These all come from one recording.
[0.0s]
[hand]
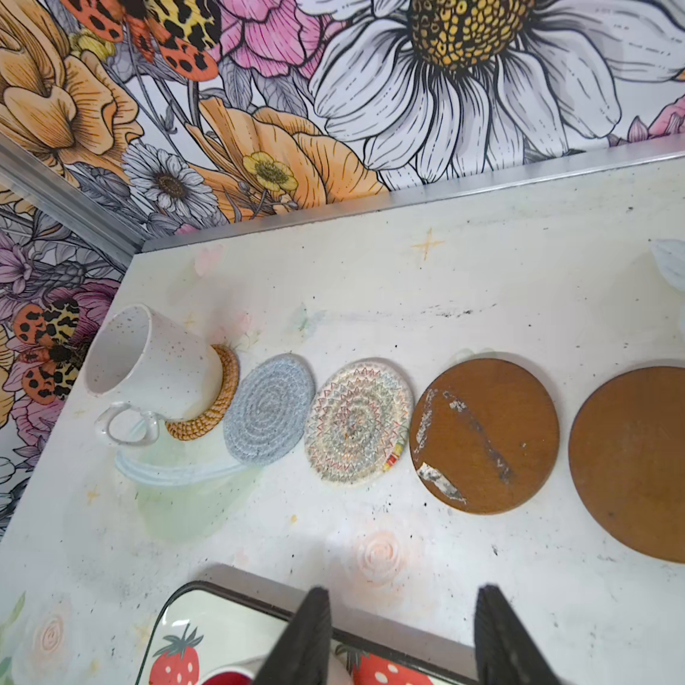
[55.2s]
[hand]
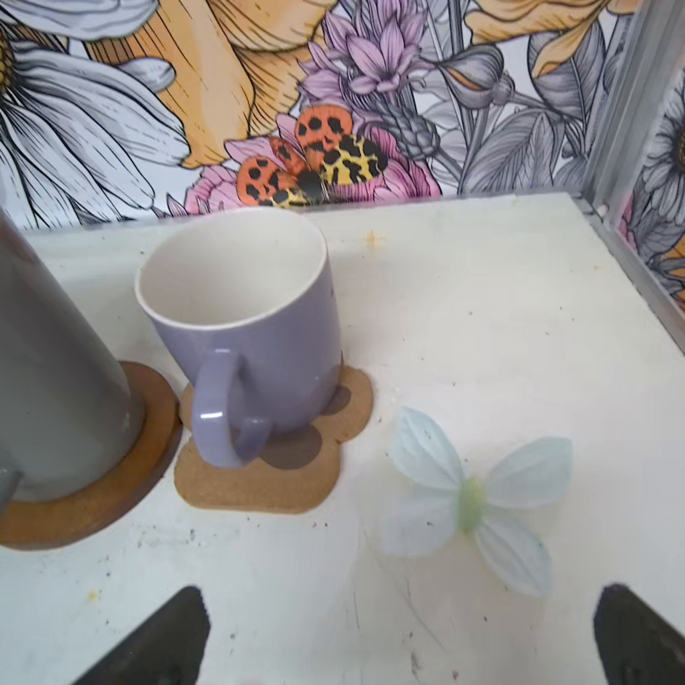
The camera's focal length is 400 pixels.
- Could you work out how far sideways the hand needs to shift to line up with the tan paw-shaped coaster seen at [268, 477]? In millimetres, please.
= left 70
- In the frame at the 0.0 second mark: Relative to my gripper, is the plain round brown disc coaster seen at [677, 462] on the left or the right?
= right
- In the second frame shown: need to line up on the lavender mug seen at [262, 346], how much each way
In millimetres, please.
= left 57, up 22
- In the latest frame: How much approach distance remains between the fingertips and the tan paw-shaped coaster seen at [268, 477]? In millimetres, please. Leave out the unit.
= 112
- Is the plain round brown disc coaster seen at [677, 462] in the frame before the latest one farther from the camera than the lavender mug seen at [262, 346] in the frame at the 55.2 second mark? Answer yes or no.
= Yes.
